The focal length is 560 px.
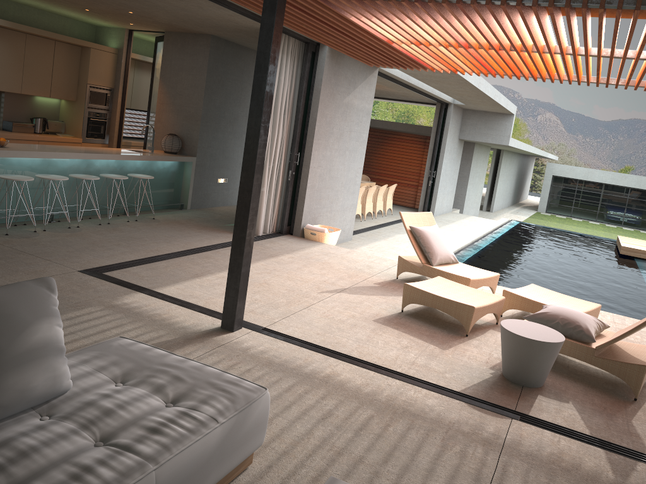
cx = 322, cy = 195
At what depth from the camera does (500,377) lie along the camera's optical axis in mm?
4285

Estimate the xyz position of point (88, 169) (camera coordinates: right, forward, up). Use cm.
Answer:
(-323, 768, 35)

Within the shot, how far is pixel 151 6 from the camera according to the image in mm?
7451

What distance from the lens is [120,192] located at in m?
8.27

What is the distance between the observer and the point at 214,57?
30.8 feet

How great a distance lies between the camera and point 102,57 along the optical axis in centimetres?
984

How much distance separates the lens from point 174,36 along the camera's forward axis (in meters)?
9.54

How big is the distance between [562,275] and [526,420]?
7.41 m

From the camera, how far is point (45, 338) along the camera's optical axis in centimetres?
224

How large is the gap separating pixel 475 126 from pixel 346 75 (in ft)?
29.1

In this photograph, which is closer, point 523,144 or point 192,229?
point 192,229

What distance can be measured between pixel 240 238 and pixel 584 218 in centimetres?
2973

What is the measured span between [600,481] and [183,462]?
229 cm

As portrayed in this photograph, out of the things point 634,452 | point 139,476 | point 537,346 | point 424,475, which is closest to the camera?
point 139,476

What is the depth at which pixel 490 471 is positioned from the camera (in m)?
2.95

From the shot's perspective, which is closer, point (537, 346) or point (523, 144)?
point (537, 346)

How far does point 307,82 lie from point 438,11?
13.1ft

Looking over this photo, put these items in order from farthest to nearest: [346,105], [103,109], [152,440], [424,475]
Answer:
[103,109]
[346,105]
[424,475]
[152,440]

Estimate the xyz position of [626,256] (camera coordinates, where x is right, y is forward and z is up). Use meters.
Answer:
(7.54, 13.86, -1.53)

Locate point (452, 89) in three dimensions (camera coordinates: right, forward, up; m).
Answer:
(2.82, 12.19, 2.31)

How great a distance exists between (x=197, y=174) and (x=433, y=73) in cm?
453

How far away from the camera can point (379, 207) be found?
1400 cm

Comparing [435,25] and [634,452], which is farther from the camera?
[435,25]
